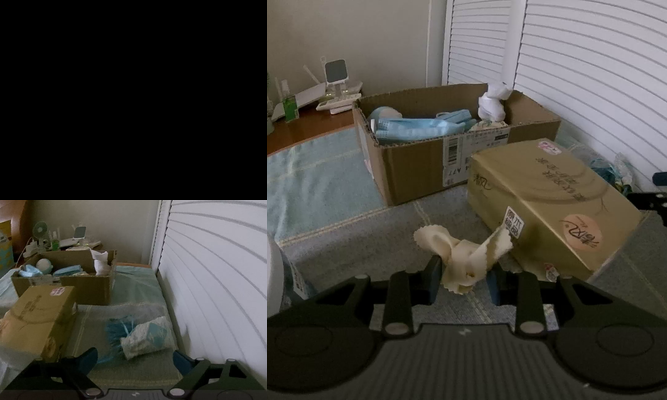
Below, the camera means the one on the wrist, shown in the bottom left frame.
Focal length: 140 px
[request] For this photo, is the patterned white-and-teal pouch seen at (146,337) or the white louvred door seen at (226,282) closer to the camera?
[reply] It looks like the white louvred door is nearer.
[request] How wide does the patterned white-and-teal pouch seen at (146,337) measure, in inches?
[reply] Around 1.6 inches across.
